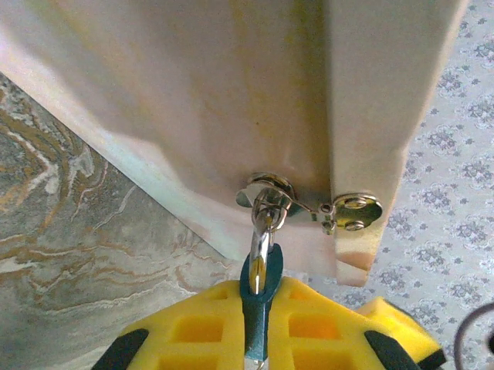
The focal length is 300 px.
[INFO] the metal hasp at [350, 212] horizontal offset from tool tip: 23 mm to the right
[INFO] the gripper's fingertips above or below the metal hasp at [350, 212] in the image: below
